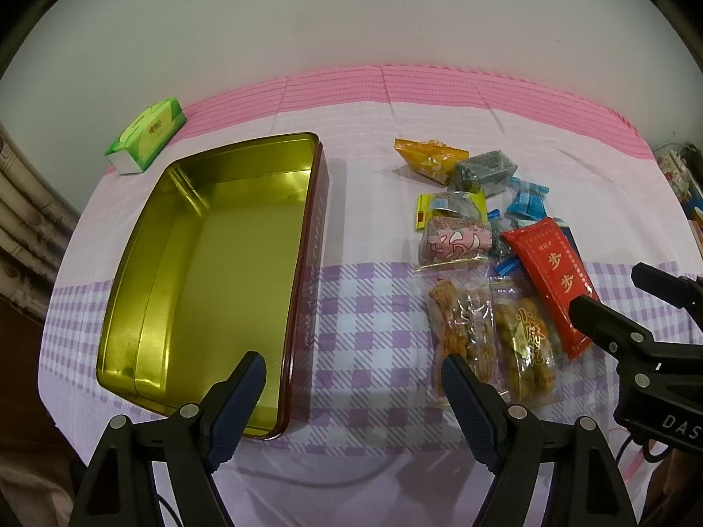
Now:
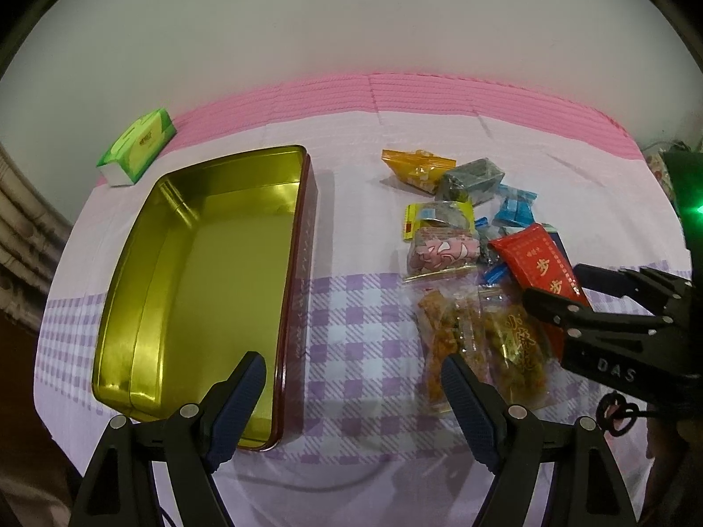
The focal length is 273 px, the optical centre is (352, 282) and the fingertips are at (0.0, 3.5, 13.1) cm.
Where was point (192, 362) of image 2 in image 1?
[197, 352]
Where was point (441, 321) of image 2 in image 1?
[453, 312]
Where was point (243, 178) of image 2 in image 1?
[254, 166]
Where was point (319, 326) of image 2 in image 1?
[328, 314]
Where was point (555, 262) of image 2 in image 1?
[567, 256]
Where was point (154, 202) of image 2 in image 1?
[163, 189]
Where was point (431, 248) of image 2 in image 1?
[443, 237]
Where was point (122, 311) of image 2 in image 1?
[128, 298]
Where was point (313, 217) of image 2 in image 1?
[324, 205]
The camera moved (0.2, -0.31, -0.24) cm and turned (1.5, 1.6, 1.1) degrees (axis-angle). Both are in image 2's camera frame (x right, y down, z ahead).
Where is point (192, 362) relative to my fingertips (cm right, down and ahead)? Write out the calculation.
In image 1: (197, 352)
Lens distortion: too large to triangulate
Estimated depth ~ 18.8 cm
Right of the camera ~ -13.1 cm
Down from the camera ~ 6.6 cm
From the fingertips = (right, down, depth) - fingertips = (-13.1, 6.6, 18.8) - (0.0, 3.5, 13.1) = (-13.1, 3.1, 5.7) cm
Between the fingers? no
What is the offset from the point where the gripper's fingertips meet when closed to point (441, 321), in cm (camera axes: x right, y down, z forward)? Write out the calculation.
In image 1: (453, 312)
Lens distortion: small
With the camera's turn undone = (453, 312) rotated by (-1.5, -1.6, -1.1) degrees = (445, 317)
Parallax in x = 445 - 441 = 4 px, too small to triangulate
Estimated depth ~ 18.2 cm
Right of the camera ~ 6.2 cm
Down from the camera ~ 2.7 cm
From the fingertips = (right, down, depth) - fingertips = (6.2, 2.7, 18.2) - (0.0, 3.5, 13.1) = (6.2, -0.8, 5.1) cm
Between the fingers? no
